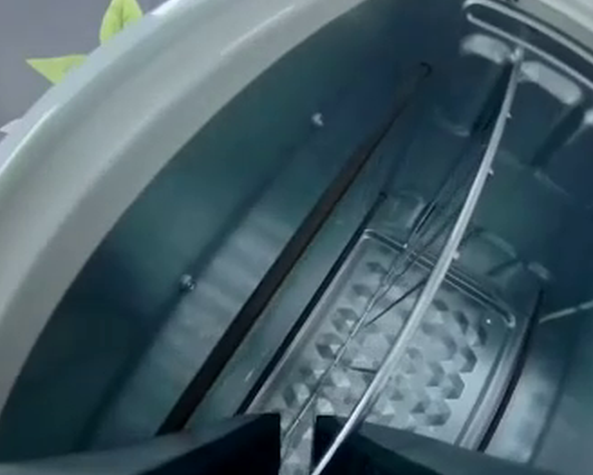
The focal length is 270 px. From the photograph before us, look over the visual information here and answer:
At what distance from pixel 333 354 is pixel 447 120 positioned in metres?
0.217

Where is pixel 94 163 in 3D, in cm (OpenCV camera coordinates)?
(-3.3, -1.3, 4.0)

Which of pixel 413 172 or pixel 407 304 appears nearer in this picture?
pixel 413 172

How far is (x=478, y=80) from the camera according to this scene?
4.82 inches

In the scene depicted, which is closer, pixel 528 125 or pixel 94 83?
pixel 94 83

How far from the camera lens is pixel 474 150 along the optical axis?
0.517 ft

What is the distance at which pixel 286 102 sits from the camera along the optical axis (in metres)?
0.074

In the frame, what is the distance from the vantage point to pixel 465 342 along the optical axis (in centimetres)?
23.7

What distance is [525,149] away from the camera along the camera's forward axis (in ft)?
0.433

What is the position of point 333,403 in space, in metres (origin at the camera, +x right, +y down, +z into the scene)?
(0.035, 0.156, 0.226)

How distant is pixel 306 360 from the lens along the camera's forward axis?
244 millimetres

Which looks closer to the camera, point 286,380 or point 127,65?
point 127,65

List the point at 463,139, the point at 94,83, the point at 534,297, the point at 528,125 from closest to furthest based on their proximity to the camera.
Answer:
the point at 94,83, the point at 528,125, the point at 463,139, the point at 534,297

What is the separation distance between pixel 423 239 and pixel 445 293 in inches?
2.45

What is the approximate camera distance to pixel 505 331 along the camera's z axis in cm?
23.3

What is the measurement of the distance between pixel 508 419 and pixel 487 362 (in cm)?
6.3

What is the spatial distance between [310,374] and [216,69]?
0.828 ft

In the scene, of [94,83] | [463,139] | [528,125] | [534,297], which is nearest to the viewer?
[94,83]

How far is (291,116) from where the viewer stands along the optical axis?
7.9 centimetres

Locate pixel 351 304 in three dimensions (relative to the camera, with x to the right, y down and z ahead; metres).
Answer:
(0.056, 0.066, 0.264)

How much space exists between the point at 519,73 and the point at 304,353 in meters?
0.262

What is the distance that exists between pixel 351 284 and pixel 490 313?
156 millimetres

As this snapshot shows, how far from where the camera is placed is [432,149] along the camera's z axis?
0.588 ft
